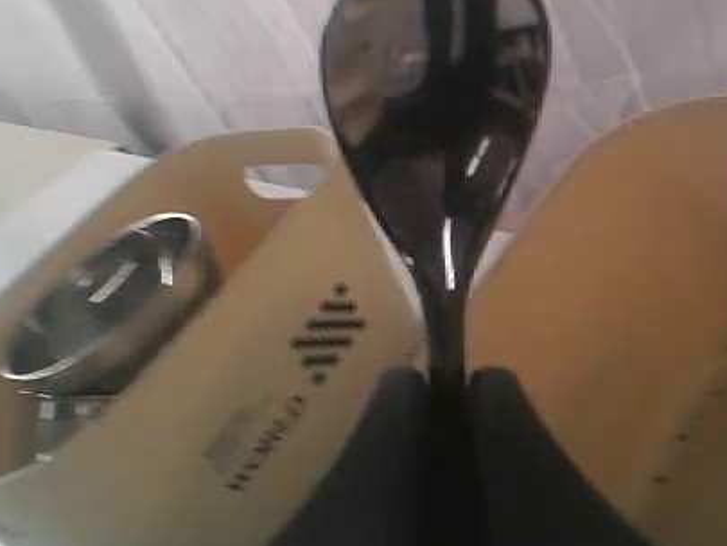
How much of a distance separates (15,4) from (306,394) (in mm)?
768

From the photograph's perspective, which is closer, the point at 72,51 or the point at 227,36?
the point at 227,36

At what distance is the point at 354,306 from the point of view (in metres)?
0.495

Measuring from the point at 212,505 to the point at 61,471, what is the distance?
0.093 metres

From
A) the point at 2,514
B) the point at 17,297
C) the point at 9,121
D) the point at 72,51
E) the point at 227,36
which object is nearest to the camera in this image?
the point at 2,514

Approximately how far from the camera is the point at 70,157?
1.105 metres

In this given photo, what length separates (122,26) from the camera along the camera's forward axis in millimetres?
891

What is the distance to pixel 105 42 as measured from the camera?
0.946m

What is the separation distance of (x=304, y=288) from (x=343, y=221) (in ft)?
0.148

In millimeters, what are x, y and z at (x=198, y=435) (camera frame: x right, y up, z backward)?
(-74, -73, -415)

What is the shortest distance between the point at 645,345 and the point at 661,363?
0.015 meters

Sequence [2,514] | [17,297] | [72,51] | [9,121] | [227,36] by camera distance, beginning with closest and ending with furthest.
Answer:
1. [2,514]
2. [17,297]
3. [227,36]
4. [72,51]
5. [9,121]

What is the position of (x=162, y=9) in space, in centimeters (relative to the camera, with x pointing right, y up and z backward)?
(-18.4, 24.2, -81.4)

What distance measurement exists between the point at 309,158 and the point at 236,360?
0.455 ft

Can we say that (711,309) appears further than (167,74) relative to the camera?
No

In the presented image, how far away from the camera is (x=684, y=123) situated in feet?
1.219

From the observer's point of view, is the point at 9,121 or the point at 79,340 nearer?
the point at 79,340

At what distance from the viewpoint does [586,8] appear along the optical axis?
477mm

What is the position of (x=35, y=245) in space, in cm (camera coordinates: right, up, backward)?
(-33.2, 3.0, -93.4)

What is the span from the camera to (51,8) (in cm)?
97.8

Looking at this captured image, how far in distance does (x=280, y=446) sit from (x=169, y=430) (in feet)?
0.272

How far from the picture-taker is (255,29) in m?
0.737

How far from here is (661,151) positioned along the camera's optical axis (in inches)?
15.11
